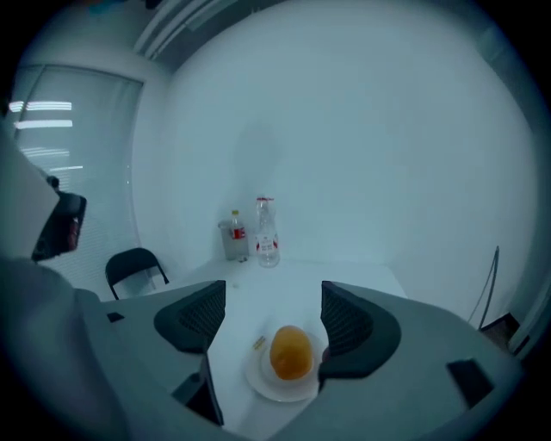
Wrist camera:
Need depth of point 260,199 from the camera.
About 54.6 centimetres.
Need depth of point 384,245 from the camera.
About 44.8 centimetres.
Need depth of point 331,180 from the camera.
About 48.8 centimetres.
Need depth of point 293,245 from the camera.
About 59.3 centimetres.
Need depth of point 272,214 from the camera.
About 56.8 centimetres.
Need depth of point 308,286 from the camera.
About 41.6 centimetres.
